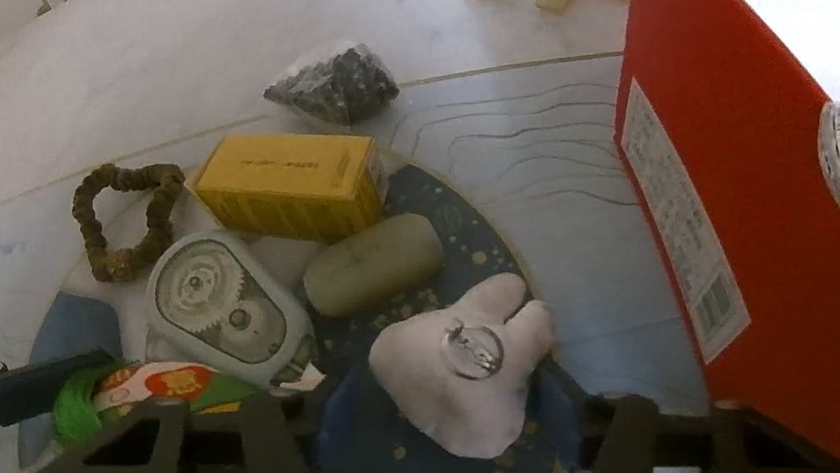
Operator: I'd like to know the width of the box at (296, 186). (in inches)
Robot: 1.6 inches
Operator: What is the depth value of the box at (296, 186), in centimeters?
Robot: 18.4 centimeters
